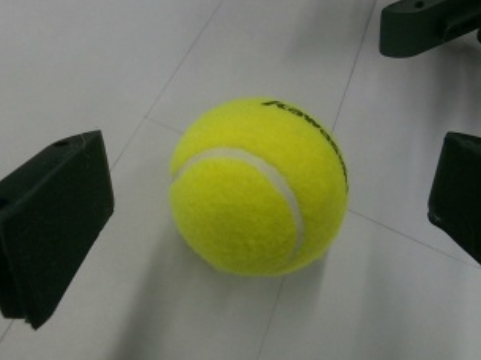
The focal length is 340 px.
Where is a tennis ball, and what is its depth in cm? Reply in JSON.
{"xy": [259, 187], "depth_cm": 10.1}
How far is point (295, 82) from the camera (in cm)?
20.4
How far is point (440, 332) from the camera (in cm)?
15.8
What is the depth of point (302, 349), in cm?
14.3
